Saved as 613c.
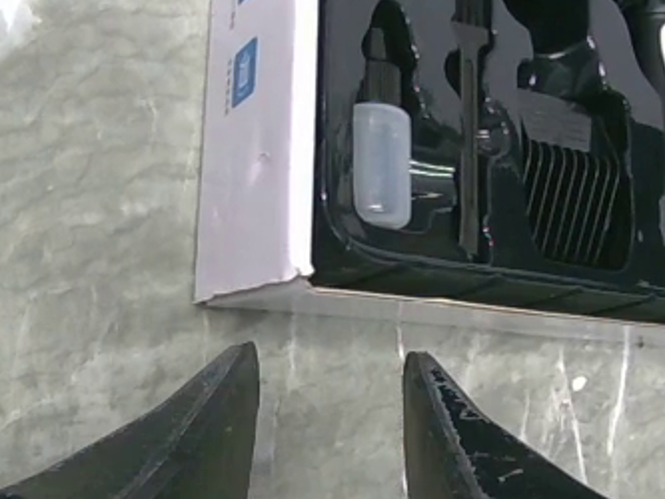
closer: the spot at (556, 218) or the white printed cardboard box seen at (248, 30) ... the white printed cardboard box seen at (248, 30)
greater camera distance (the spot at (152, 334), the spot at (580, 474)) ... the spot at (580, 474)
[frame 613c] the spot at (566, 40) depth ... 25.8 centimetres
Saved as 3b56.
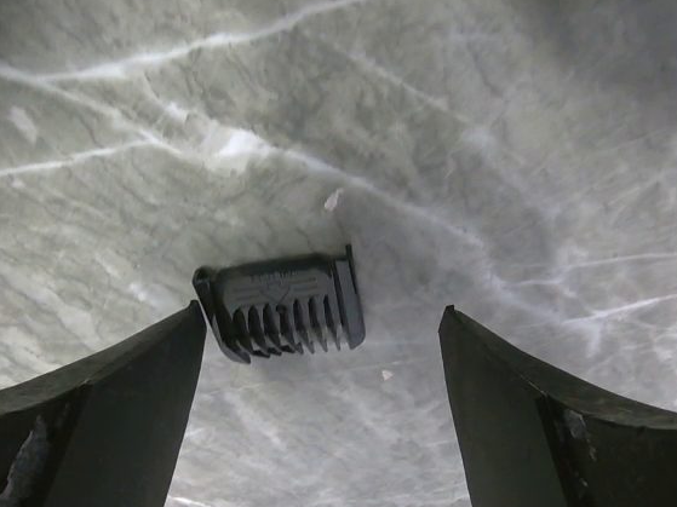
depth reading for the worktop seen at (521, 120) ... 13.0 centimetres
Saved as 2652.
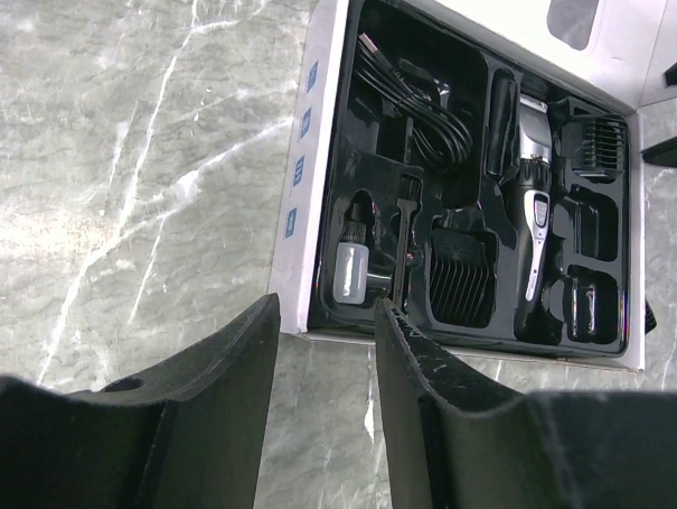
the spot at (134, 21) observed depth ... 24.6 centimetres
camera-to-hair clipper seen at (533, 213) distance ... 29.7 centimetres
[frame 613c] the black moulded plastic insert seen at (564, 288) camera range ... 21.9 centimetres
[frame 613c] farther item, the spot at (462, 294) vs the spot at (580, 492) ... the spot at (462, 294)
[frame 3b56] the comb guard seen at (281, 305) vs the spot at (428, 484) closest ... the comb guard seen at (281, 305)
